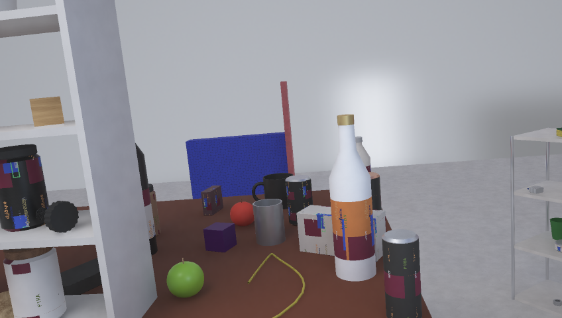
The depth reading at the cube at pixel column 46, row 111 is 73 cm.
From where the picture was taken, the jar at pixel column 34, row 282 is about 76 cm away.
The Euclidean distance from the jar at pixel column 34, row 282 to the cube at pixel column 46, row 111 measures 28 cm.
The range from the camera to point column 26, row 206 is 74 cm.
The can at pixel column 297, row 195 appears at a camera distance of 118 cm.
